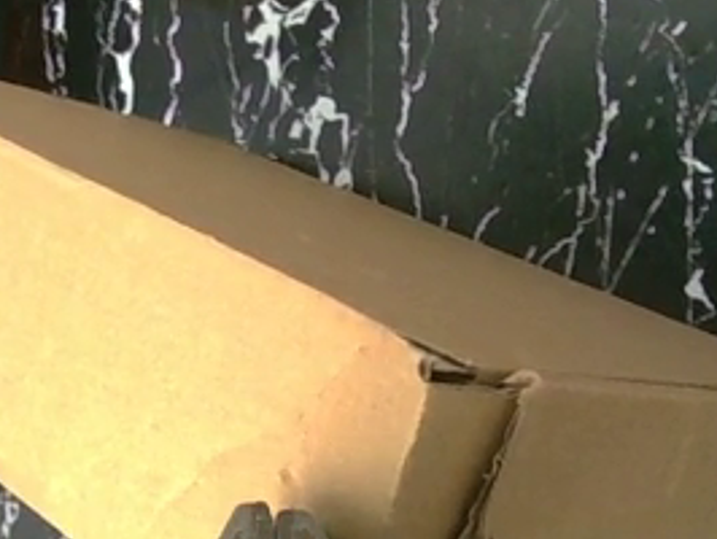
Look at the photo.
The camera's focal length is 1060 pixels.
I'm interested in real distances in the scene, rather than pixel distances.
The direct distance between the spot at (354, 66) and the spot at (17, 510) works out to 28.9 centimeters.
Taking depth into account, the spot at (392, 160) and the spot at (133, 74) are 17.1 centimeters apart.
The camera sees the spot at (17, 510) at a depth of 52.5 centimeters.
The estimated depth of the spot at (133, 74) from the camera is 50.3 centimeters.
Between the spot at (688, 529) and the spot at (354, 66), the nearer to the camera turns out to be the spot at (688, 529).
